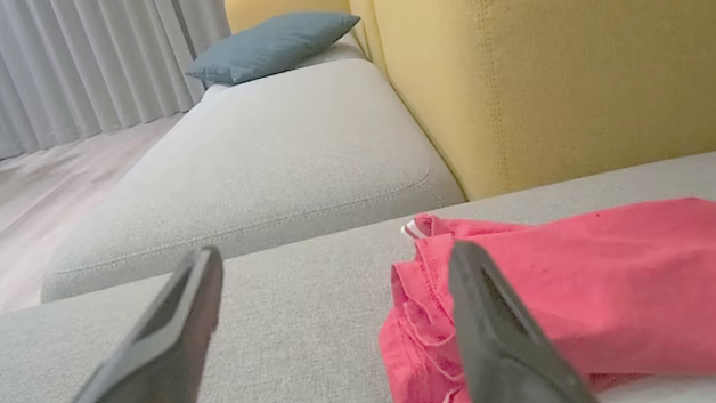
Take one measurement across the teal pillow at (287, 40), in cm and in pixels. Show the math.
Real size ≈ 53.5 cm
Endpoints: (198, 78), (349, 14)
Size in the image = √((349 - 198)² + (78 - 14)²) = 164 px
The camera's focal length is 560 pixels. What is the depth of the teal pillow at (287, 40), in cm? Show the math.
Depth = focal length · real size / size in the image = 560 · 53.5 / 164 = 182.7 cm
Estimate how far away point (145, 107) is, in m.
3.866
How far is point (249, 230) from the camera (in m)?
0.674
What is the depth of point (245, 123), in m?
1.058
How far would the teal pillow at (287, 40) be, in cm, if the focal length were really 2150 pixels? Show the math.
Depth = focal length · real size / size in the image = 2150 · 53.5 / 164 = 701.4 cm
